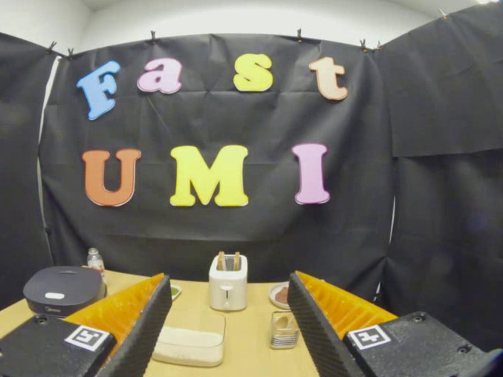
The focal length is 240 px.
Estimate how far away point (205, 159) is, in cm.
113.0
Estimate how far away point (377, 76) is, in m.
1.079
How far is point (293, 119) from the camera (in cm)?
111.3
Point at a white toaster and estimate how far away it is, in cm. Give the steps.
Pixel: (228, 281)
Edge pixels: (209, 282), (247, 282)
Span in the image = 247 - 209 = 38 px
Physical span ≈ 12.1 cm
Depth = focal length · physical span / span in the image = 240 · 12.1 / 38 = 76.4 cm
